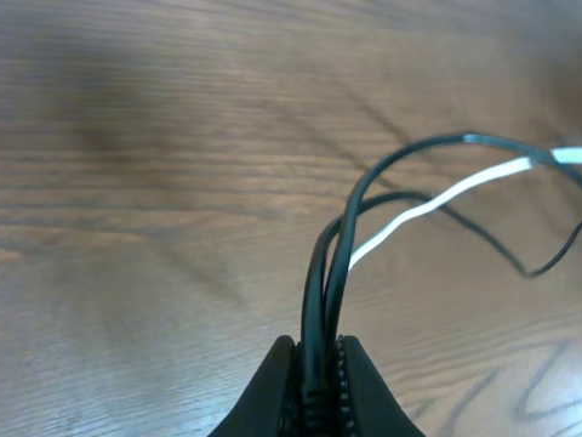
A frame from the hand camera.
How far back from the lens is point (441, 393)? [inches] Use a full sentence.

The distance from the camera to point (441, 393) is 13.6 in.

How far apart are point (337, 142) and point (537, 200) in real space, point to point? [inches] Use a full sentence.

Point (337, 142) and point (537, 200) are 10.3 in apart.

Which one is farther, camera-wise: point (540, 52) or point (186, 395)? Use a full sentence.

Checking point (540, 52) against point (186, 395), the farther from the camera turns out to be point (540, 52).

